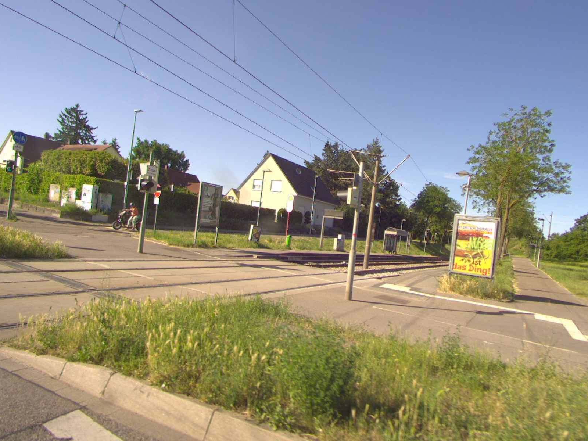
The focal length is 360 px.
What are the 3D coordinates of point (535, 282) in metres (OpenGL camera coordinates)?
(13.13, -3.20, -18.95)

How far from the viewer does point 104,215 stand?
936 inches

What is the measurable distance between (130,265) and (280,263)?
742cm

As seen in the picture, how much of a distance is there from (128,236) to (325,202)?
1448 inches

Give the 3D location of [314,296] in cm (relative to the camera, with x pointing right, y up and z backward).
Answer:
(50, -180, -893)

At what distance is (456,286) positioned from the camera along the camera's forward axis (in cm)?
1204

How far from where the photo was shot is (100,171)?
2661 centimetres

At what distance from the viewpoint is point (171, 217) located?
28305 millimetres

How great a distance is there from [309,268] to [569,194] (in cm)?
1973

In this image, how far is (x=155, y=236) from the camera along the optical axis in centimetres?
1788

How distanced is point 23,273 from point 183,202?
23.4 meters

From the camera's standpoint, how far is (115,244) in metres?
15.0

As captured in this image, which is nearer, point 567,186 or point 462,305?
point 462,305

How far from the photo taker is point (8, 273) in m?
7.28

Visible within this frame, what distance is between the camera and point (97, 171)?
26.9 m

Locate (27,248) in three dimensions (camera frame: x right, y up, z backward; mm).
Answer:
(-6756, -691, -9549)

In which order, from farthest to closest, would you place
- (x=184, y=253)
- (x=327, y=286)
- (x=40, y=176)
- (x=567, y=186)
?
(x=40, y=176) → (x=567, y=186) → (x=184, y=253) → (x=327, y=286)

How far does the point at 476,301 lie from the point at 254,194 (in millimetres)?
41326

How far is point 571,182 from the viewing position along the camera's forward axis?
2362 cm

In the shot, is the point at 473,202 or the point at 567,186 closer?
the point at 567,186

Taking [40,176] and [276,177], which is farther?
[276,177]

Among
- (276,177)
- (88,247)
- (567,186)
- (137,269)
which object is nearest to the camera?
(137,269)

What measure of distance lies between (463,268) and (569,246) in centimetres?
7857
